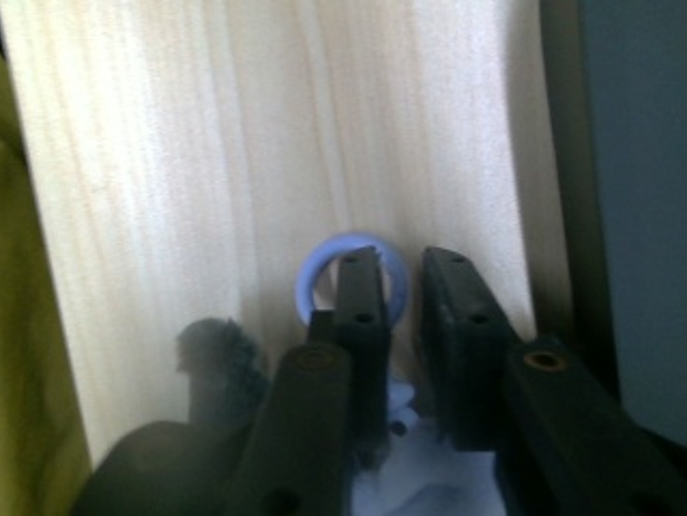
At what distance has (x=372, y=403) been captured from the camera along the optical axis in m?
0.074

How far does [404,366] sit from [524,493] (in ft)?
0.129

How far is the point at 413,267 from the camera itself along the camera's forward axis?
105 millimetres

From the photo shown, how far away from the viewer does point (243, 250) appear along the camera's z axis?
0.406 ft

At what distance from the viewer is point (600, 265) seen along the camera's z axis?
0.105 meters

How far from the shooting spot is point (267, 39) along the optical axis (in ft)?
0.377

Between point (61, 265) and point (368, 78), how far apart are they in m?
0.099

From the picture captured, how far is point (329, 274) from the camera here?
0.120 m

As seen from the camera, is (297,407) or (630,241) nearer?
(297,407)

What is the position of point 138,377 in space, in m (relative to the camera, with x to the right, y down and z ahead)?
(-0.058, 0.034, 0.134)

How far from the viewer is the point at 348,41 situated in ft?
0.366

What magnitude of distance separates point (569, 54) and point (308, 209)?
7.0 cm

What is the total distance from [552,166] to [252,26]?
8.0cm

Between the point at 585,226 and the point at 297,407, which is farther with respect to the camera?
the point at 585,226

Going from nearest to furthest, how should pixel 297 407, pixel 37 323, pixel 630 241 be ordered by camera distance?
pixel 297 407, pixel 630 241, pixel 37 323

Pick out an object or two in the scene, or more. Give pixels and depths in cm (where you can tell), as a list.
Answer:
- blue ring [320, 267]
- table [228, 162]: 12.1 cm

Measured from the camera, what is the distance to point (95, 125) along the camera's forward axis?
0.126 metres

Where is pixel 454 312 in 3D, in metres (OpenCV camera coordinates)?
(0.018, 0.009, 0.076)
